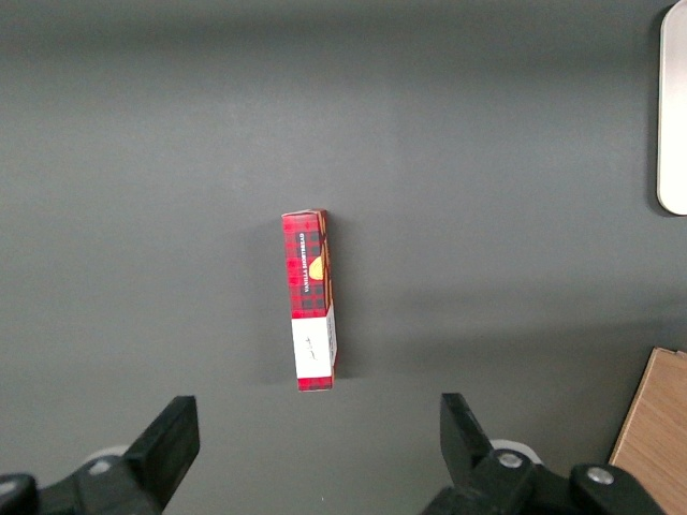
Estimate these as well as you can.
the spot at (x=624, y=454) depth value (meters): 0.576
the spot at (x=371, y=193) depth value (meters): 0.539
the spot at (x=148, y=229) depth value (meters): 0.550
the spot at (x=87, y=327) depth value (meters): 0.573
